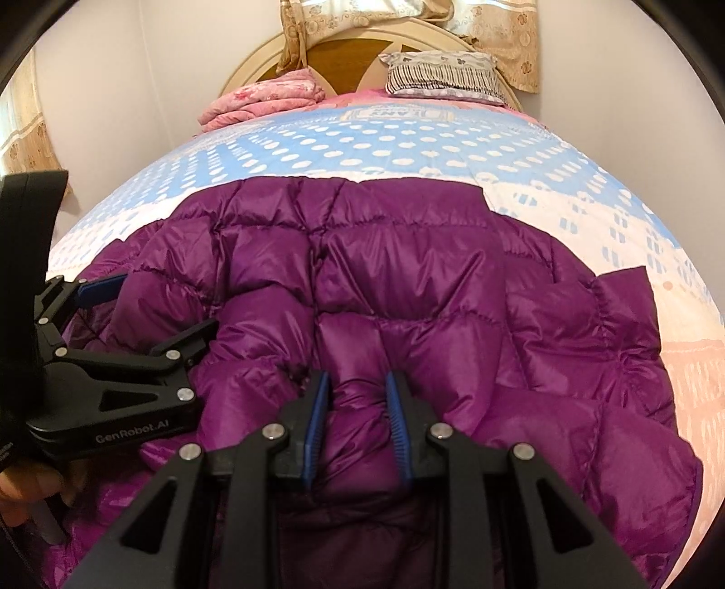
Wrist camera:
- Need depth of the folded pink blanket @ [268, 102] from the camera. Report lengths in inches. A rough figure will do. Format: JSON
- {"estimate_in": 36}
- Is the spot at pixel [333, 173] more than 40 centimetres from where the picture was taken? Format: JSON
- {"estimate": false}
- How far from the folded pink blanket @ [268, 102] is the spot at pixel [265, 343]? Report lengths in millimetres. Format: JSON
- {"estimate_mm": 1266}
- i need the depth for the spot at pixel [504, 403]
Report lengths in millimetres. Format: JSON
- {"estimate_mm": 93}
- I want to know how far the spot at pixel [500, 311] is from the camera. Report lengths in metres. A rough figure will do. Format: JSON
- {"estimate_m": 0.11}
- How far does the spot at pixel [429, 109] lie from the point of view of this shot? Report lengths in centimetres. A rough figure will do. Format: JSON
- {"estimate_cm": 66}
